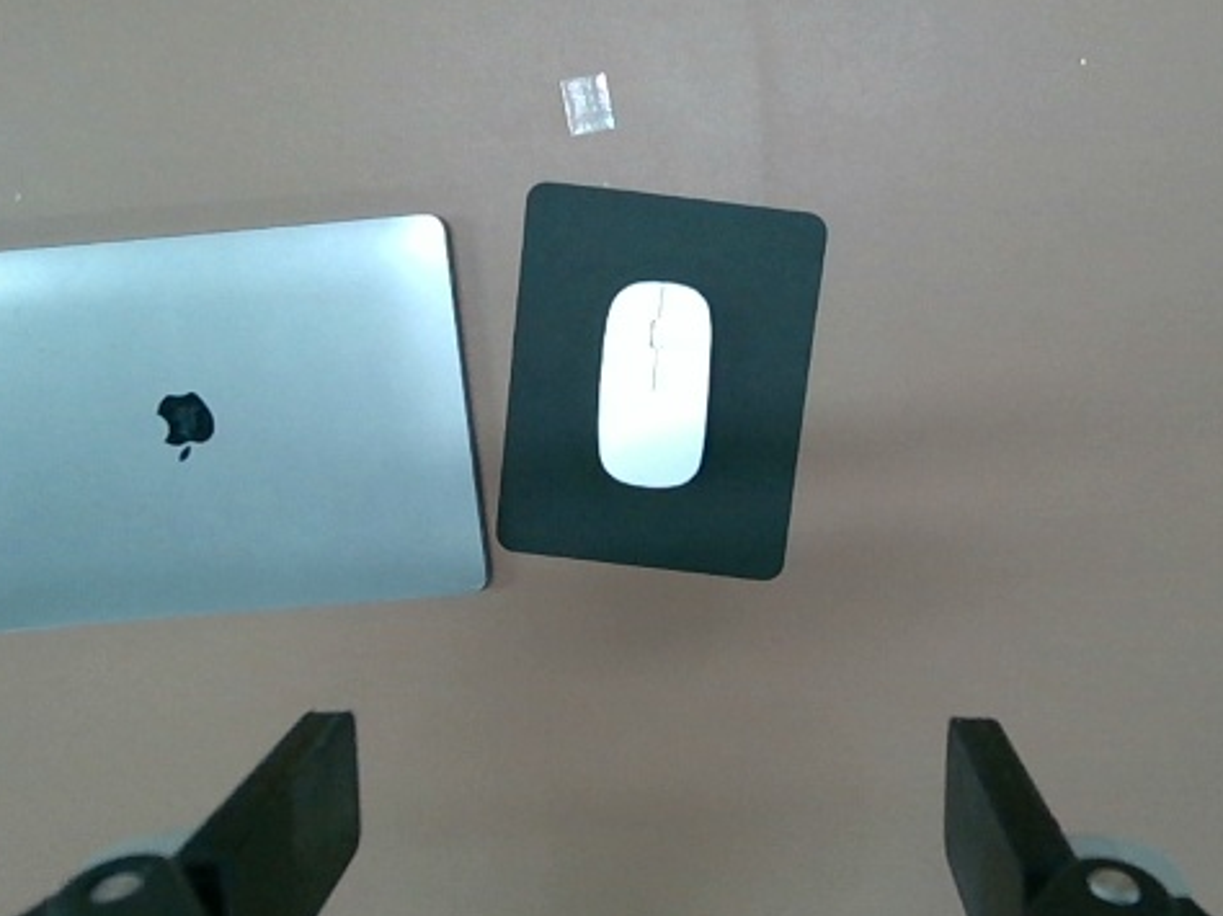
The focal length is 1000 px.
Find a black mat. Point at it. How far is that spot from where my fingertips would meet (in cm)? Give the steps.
Where the fingertips would meet: at (654, 740), depth ≈ 16.4 cm
Black mat: at (762, 274), depth ≈ 54.3 cm
Ahead = object depth - fingertip depth = 54.3 - 16.4 = 37.9 cm
Right of the fingertips ≈ 3.5 cm
Down from the fingertips ≈ -11.0 cm
Distance = sqrt(ahead^2 + right^2 + down^2) = sqrt(37.9^2 + 3.5^2 + (-11.0)^2) = 39.6 cm
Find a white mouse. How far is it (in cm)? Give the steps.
Pixel: (656, 388)
Edge pixels: (647, 486), (661, 282)
Size in pixels = sqrt((661 - 647)^2 + (486 - 282)^2) = 204 px
Physical size ≈ 11.3 cm
Depth = focal length * physical size / size in pixels = 1000 * 11.3 / 204 = 55.4 cm
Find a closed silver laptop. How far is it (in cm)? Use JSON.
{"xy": [184, 419], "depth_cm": 54.5}
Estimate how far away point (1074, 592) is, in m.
0.567
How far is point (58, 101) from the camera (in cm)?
53.1
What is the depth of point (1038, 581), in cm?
56.7
